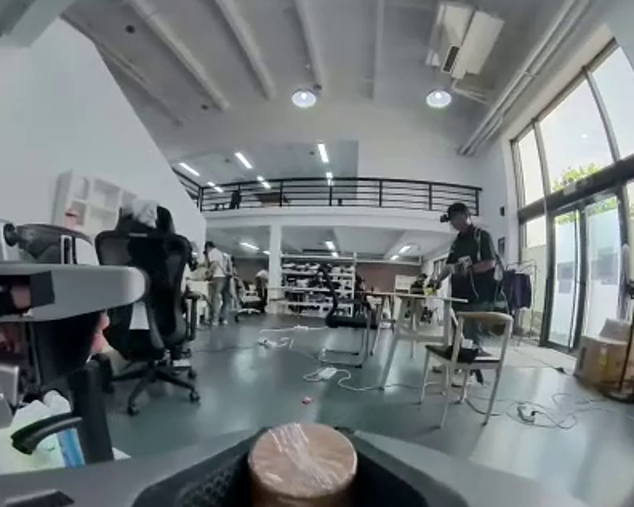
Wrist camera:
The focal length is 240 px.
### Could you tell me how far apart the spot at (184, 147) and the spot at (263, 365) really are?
807 centimetres

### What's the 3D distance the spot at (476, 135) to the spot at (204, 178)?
883 centimetres

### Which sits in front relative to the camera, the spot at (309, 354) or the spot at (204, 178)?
The spot at (309, 354)

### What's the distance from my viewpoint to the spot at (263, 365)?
208 centimetres

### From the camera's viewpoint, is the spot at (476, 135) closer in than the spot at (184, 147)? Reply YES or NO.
YES

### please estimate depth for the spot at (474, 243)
188 centimetres

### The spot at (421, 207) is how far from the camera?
631 centimetres

